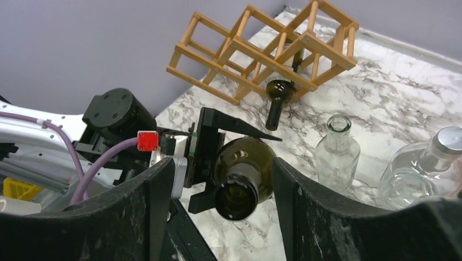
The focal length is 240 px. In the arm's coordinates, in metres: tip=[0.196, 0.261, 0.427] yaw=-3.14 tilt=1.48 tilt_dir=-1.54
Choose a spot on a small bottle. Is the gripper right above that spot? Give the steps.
Small bottle: pixel (420, 175)
Spot straight below the gripper: (295, 251)
Error right in the picture ≈ 0.207 m
Error up in the picture ≈ 0.070 m
Picture right, in the arm's axes = (cos(yaw), sin(yaw)) = (cos(-3.14), sin(-3.14)) = (-1.000, -0.002)
Picture up, in the arm's axes = (-sin(yaw), cos(yaw)) = (0.002, -1.000)
Move = error right * picture right + error up * picture up = 0.207 * (-1.000, -0.002) + 0.070 * (0.002, -1.000) = (-0.207, -0.070) m
Target = tip + move = (0.196, 0.261) + (-0.207, -0.070) = (-0.011, 0.191) m
Distance to move = sqrt((-0.207)^2 + (-0.070)^2) = 0.219 m
Lined up (within 0.02 m)? 0.219 >= 0.02, so no
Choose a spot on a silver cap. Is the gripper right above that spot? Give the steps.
Silver cap: pixel (447, 141)
Spot straight below the gripper: (295, 251)
Error right in the picture ≈ 0.214 m
Error up in the picture ≈ 0.078 m
Picture right, in the arm's axes = (cos(yaw), sin(yaw)) = (cos(-3.14), sin(-3.14)) = (-1.000, -0.002)
Picture up, in the arm's axes = (-sin(yaw), cos(yaw)) = (0.002, -1.000)
Move = error right * picture right + error up * picture up = 0.214 * (-1.000, -0.002) + 0.078 * (0.002, -1.000) = (-0.214, -0.078) m
Target = tip + move = (0.196, 0.261) + (-0.214, -0.078) = (-0.018, 0.183) m
Distance to move = sqrt((-0.214)^2 + (-0.078)^2) = 0.228 m
Lined up (within 0.02 m)? 0.228 >= 0.02, so no
